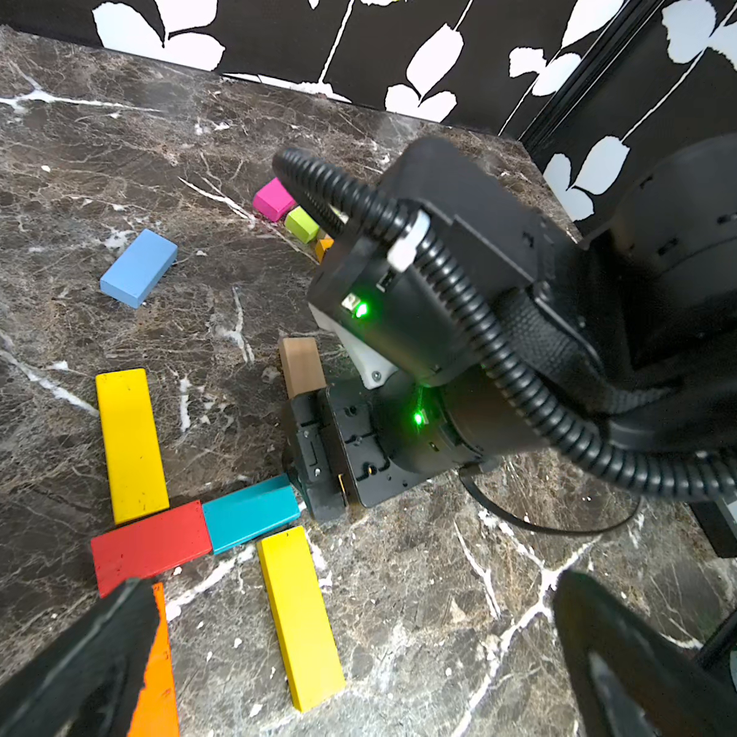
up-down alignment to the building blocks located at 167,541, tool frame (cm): down by 11.1
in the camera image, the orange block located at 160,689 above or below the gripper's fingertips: below
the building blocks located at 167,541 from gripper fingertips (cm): 18.7
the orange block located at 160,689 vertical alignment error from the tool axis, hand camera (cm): down by 15.1
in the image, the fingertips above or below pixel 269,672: above
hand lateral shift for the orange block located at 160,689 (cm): left by 9.7
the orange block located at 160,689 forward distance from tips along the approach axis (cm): 5.5
